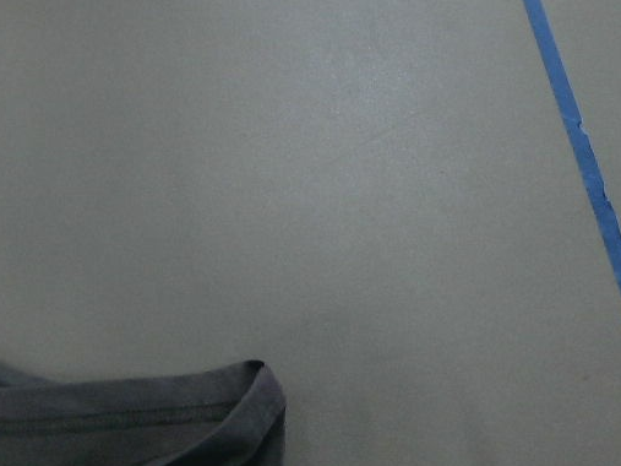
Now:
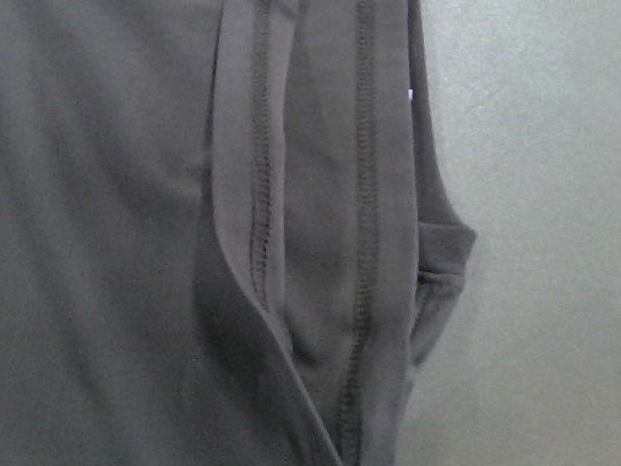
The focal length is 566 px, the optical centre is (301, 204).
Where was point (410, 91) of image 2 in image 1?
out of view
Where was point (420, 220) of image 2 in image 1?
out of view
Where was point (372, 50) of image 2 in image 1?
out of view
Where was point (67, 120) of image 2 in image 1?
out of view
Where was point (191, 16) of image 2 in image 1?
out of view
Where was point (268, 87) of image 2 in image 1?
out of view
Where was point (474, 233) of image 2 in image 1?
out of view
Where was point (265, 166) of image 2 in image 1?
out of view
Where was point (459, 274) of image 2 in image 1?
out of view
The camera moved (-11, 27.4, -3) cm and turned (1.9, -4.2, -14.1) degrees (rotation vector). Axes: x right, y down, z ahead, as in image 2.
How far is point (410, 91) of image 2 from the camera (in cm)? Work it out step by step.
In image 1: out of view, so can't triangulate
Depth ≈ 23.2 cm
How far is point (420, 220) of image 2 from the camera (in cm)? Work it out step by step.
In image 1: out of view, so can't triangulate
Depth ≈ 21.0 cm
